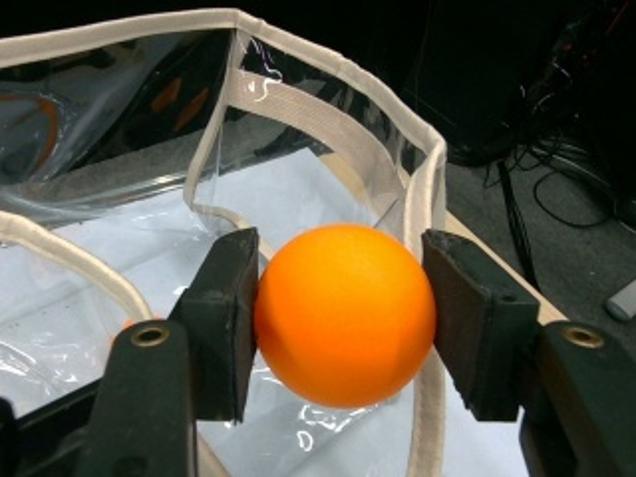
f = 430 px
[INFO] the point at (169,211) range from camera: 39.4 cm
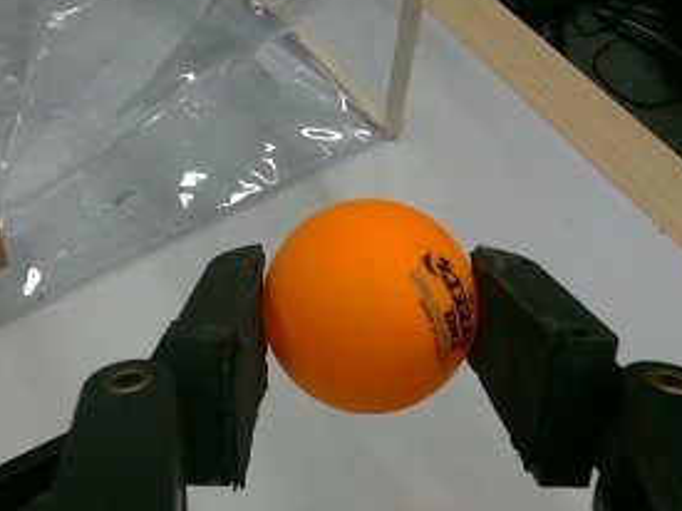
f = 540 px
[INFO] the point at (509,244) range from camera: 30.2 cm
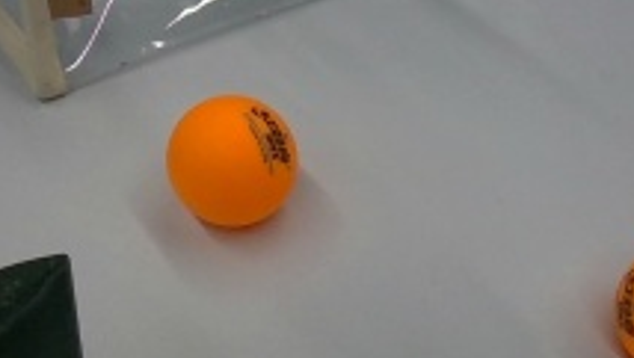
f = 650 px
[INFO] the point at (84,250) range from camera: 20.1 cm
